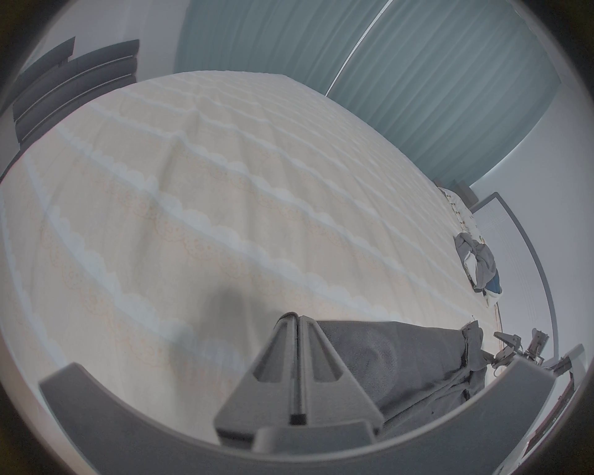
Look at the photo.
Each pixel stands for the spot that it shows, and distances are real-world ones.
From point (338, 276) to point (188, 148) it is 8.5 in.
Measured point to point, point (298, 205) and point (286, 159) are 3.4 in apart.
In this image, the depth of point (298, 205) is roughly 6.9 in.
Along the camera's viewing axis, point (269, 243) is 5.4 in out.
